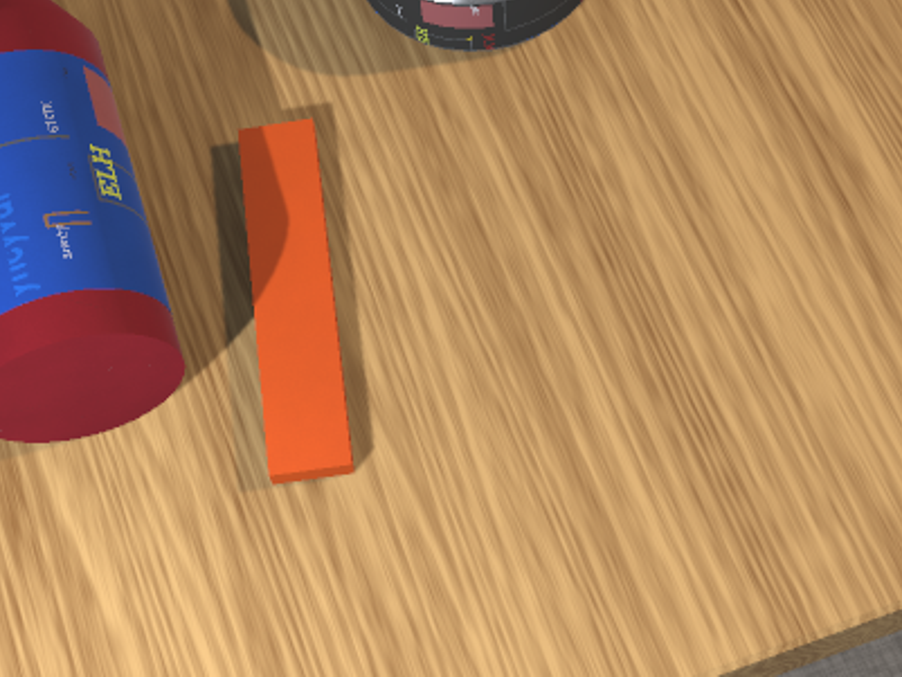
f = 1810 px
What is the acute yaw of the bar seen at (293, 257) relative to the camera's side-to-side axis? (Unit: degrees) 83
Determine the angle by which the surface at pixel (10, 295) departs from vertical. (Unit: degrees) 76
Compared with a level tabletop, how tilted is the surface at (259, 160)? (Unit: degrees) 0
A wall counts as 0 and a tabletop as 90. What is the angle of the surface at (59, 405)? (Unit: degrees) 0
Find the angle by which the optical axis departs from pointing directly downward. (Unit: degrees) 25
